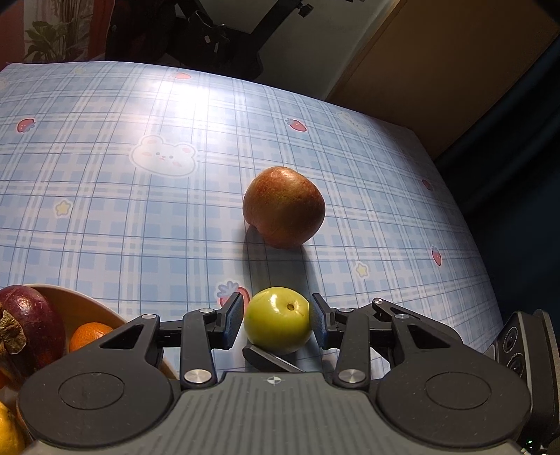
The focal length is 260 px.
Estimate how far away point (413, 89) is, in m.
0.448
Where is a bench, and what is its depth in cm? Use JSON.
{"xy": [139, 209], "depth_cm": 19.2}
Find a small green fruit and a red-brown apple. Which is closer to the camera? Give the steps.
Small green fruit: at (278, 320), depth ~ 14.4 cm
Red-brown apple: at (284, 207), depth ~ 18.5 cm
Compare the depths: 14.4 < 18.5
Closer to the camera: small green fruit
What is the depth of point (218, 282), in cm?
19.2
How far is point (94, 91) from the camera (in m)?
0.227
